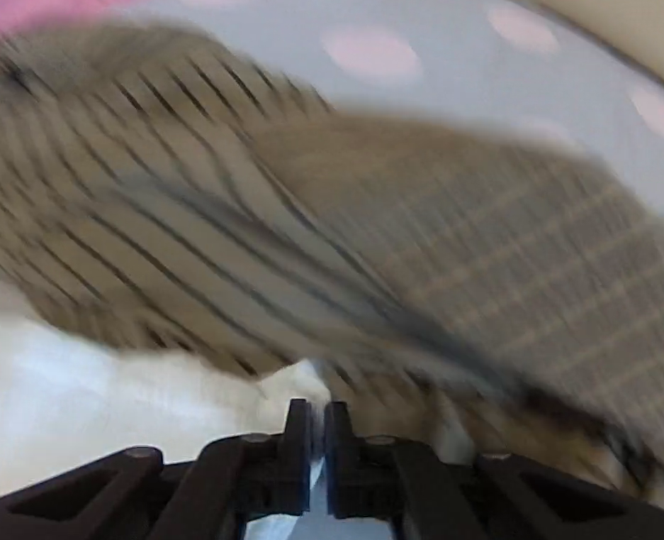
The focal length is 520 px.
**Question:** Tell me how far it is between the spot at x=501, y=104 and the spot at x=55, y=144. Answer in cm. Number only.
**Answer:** 30.5

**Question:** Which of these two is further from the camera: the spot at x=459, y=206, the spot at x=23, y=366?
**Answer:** spot at x=23, y=366

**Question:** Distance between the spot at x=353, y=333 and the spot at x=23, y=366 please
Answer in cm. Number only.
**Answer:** 14.7

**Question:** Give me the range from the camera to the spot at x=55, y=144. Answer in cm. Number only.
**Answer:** 20.4

